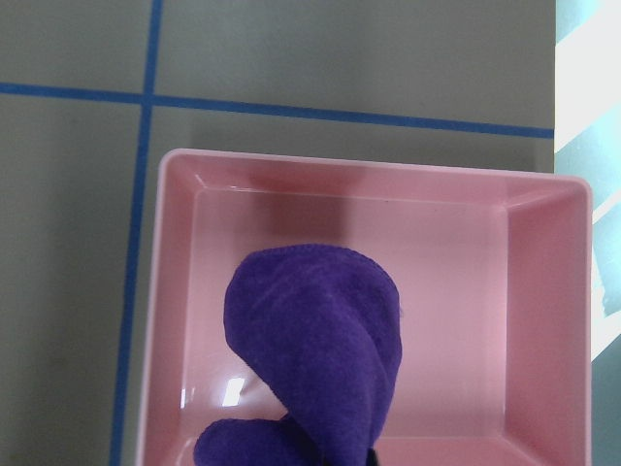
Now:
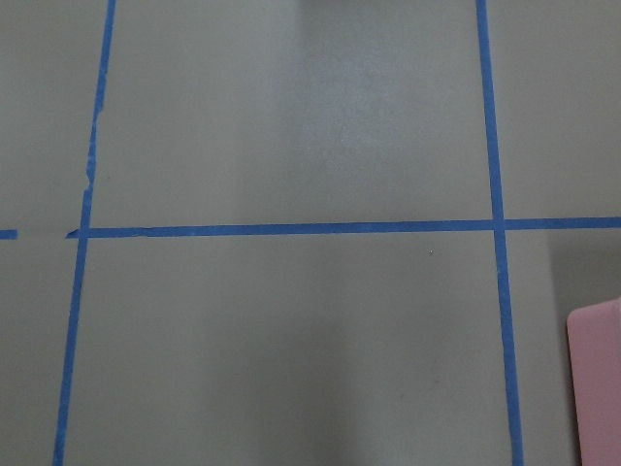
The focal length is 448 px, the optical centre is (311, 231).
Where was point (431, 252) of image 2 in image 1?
[74, 120]
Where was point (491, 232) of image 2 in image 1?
[138, 106]
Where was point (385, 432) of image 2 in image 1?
[3, 290]
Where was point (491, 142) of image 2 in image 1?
[152, 15]
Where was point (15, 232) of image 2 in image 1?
out of view
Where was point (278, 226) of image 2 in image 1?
out of view
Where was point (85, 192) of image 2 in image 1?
out of view
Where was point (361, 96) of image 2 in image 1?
out of view
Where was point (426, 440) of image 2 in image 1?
[44, 298]
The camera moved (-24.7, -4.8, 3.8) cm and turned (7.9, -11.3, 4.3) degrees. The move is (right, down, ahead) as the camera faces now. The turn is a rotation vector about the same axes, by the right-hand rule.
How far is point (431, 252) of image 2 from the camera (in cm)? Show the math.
Match in image 1: (74, 120)
Lens distortion: small
Without the rotation = (74, 120) rotated by (-7.9, 11.3, -4.3) degrees = (177, 203)
Disparity in x = 177 - 431 = -254 px
Pixels from centre = 177 - 311 = -134 px
Depth = (focal length * move right - pixels from centre * move ahead) / disparity = (448 * (-24.7) - (-134) * 3.8) / (-254) = (-11065.6 - (-509.2)) / (-254) = -10556.4 / (-254) = 41.6 cm
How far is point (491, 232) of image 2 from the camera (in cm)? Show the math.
Match in image 1: (138, 106)
Lens distortion: small
Without the rotation = (138, 106) rotated by (-7.9, 11.3, -4.3) degrees = (231, 184)
Disparity in x = 231 - 491 = -260 px
Pixels from centre = 231 - 311 = -80 px
Depth = (focal length * move right - pixels from centre * move ahead) / disparity = (448 * (-24.7) - (-80) * 3.8) / (-260) = (-11065.6 - (-304)) / (-260) = -10761.6 / (-260) = 41.4 cm
